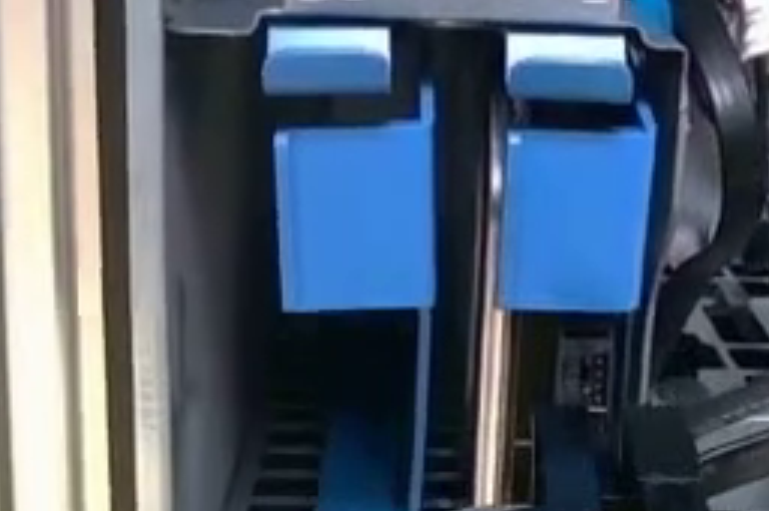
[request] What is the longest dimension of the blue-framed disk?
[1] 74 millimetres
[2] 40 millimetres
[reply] [2]
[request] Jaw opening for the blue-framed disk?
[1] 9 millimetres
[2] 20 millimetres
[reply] [2]
